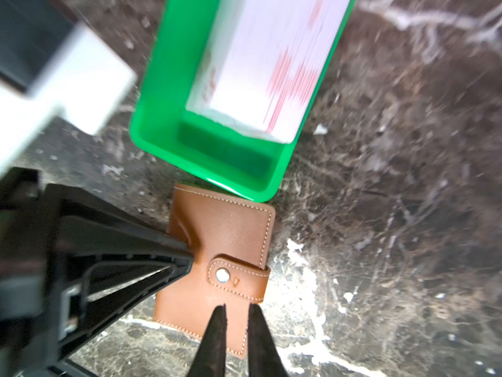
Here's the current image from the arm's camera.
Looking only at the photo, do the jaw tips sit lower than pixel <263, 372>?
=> no
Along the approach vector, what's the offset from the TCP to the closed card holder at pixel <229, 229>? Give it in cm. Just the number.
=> 5.9
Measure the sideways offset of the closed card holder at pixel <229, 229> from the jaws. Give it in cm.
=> 0.2 to the left
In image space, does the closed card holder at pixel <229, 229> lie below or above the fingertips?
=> above
